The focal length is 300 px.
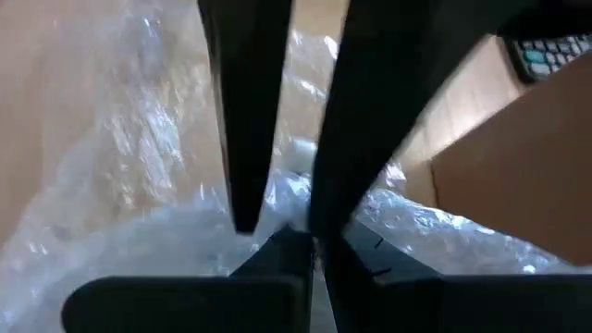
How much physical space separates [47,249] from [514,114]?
11.67 inches

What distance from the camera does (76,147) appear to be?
188 mm

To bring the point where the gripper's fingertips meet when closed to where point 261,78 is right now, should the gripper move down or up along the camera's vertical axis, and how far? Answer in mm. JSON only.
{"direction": "up", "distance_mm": 35}

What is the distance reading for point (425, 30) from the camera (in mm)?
56

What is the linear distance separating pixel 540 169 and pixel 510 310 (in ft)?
0.60

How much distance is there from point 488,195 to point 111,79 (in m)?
0.28

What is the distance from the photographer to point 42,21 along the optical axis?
0.21 metres

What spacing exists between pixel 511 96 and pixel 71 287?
414 millimetres

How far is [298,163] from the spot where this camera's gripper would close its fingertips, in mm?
117

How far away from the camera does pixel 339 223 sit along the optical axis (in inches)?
3.09

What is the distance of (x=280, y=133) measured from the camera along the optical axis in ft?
0.75

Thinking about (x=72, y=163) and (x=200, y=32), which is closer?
(x=72, y=163)

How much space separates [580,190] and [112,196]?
0.26 m

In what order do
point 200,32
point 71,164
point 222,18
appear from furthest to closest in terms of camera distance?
point 200,32
point 71,164
point 222,18

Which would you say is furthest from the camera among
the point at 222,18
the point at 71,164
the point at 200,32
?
the point at 200,32

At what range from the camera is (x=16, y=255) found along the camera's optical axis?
16.0 cm

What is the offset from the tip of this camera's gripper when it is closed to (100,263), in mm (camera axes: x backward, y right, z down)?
(-57, -120, 35)

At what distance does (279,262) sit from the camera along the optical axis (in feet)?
0.21

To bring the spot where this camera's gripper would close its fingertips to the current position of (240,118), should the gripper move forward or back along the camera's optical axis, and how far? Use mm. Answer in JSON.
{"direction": "back", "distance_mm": 50}

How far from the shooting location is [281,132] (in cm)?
23.0

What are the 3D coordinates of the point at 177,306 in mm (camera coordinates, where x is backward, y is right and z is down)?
(-34, -14, 16)

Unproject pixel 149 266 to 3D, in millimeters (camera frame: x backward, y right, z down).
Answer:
(-166, -82, 55)

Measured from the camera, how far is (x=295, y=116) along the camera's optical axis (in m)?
0.24

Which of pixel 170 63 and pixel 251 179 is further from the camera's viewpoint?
pixel 170 63

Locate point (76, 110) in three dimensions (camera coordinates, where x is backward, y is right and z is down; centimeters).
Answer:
(-19.7, -14.5, -3.8)

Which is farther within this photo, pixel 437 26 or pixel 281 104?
pixel 281 104

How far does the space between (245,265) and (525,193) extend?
0.19 metres
